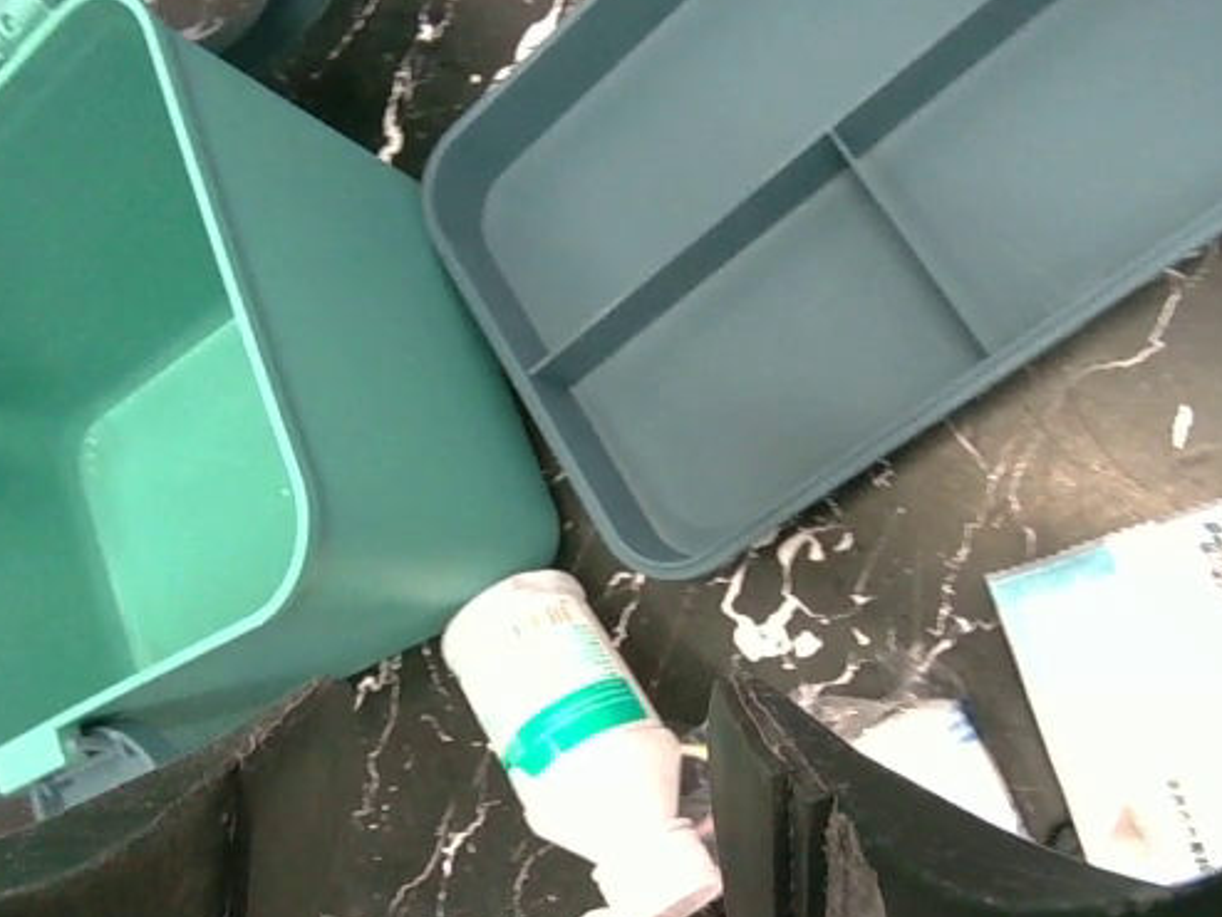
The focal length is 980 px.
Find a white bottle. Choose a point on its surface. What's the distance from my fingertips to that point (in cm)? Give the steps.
Where the fingertips would meet: pixel (528, 694), depth ≈ 14.9 cm
White bottle: pixel (588, 754), depth ≈ 25.1 cm
Ahead = object depth − fingertip depth = 25.1 − 14.9 = 10.2 cm
Right of the fingertips ≈ 1.0 cm
Down from the fingertips ≈ 2.7 cm
Straight-line distance = √(ahead² + right² + down²) = √(10.2² + 1.0² + 2.7²) = 10.6 cm
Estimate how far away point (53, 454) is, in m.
0.395
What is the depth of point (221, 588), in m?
0.373
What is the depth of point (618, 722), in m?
0.254
